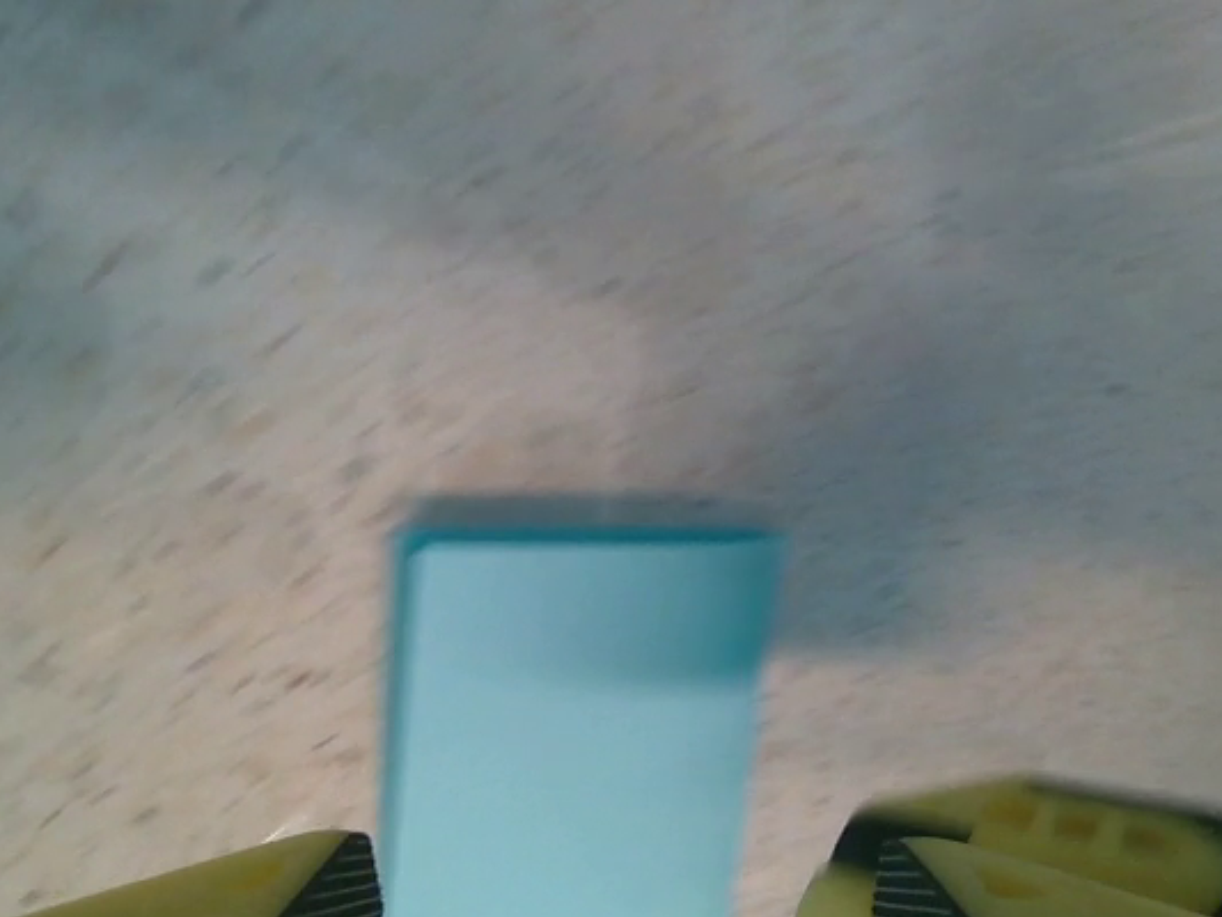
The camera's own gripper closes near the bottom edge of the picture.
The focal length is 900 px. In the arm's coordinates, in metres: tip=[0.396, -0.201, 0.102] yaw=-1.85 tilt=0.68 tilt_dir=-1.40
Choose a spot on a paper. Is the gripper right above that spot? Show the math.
Paper: at (569, 782)
Going straight down, the gripper lands at: (343, 660)
Error right in the image ≈ 0.048 m
Error up in the image ≈ -0.038 m
Image right, in the arm's axes = (cos(yaw), sin(yaw)) = (cos(-1.85), sin(-1.85)) = (-0.276, -0.961)
Image up, in the arm's axes = (-sin(yaw), cos(yaw)) = (0.961, -0.276)
Move = error right × image right + error up × image up = 0.048 × (-0.276, -0.961) + (-0.038) × (0.961, -0.276) = (-0.050, -0.036) m
Goal = tip + move = (0.396, -0.201) + (-0.050, -0.036) = (0.346, -0.237) m
Length of the move = √((-0.050)² + (-0.036)²) = 0.062 m
Lined up (within 0.02 m)? 0.062 ≥ 0.02, so no
